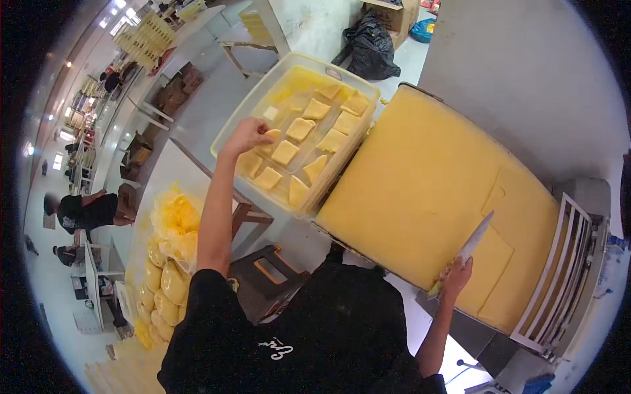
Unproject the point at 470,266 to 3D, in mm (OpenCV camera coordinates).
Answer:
(345, 166, 384)

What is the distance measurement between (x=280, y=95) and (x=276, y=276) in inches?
36.07

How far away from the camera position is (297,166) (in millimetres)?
491

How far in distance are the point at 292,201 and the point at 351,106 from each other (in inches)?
10.95

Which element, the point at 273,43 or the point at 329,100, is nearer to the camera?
the point at 329,100

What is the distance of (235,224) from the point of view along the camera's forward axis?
0.811 meters

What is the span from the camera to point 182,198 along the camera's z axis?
697 mm

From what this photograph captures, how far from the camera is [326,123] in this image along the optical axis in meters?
0.491

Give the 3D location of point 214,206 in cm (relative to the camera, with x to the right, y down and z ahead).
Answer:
(-22.3, 1.6, 35.0)

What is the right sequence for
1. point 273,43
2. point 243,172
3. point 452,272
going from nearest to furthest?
1. point 452,272
2. point 243,172
3. point 273,43

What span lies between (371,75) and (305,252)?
5.064ft

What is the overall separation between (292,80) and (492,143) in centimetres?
64.5

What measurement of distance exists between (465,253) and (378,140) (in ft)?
1.240

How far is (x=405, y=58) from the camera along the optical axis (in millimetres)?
1479

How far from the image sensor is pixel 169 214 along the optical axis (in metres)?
0.649

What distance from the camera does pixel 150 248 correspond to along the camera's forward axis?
74.5cm

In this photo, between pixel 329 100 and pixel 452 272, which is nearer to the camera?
pixel 452 272

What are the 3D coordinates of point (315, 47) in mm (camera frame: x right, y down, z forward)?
(-99, -1142, 1215)

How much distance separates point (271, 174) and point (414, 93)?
496mm

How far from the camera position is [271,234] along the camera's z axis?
1445mm

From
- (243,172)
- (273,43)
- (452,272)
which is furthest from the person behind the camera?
(273,43)

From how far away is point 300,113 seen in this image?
0.505 meters
